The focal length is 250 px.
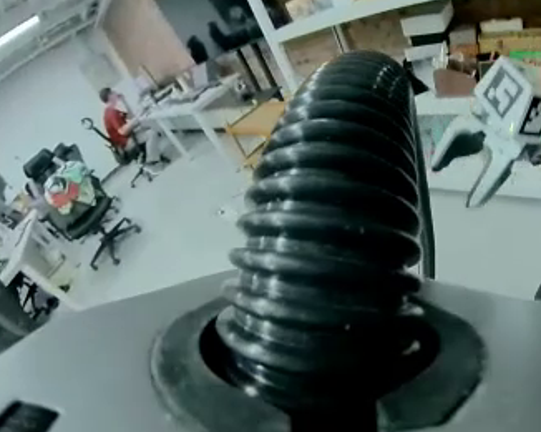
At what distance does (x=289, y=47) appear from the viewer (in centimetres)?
166.9

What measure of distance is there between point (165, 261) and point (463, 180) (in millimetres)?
2115

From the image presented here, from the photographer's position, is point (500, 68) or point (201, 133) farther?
point (201, 133)

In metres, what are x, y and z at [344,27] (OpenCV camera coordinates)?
(0.456, -1.199, 1.263)

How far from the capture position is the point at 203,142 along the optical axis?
3550mm

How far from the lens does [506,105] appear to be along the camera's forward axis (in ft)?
0.649

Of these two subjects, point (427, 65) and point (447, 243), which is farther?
point (447, 243)

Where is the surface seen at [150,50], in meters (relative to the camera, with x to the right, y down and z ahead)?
(-1.884, -2.281, 3.061)

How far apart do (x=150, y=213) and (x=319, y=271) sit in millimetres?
3022

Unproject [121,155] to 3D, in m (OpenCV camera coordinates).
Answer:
(-2.086, -0.731, 3.275)

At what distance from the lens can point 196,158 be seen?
3245 mm

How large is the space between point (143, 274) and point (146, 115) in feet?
6.683

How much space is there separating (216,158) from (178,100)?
0.795 m

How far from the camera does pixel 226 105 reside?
2859 mm

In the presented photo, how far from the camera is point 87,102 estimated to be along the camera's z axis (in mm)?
4031

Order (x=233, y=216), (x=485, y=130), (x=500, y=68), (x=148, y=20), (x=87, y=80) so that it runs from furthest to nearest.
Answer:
(x=87, y=80), (x=148, y=20), (x=233, y=216), (x=485, y=130), (x=500, y=68)

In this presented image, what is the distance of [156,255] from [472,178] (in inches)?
91.20

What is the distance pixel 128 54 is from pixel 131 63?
22.0cm

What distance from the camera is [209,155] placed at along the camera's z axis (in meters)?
3.098

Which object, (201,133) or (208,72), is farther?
(201,133)

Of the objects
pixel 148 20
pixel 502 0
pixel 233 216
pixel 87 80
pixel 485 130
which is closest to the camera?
pixel 485 130

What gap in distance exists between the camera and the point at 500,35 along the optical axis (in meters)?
0.620

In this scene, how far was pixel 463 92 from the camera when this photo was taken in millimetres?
655
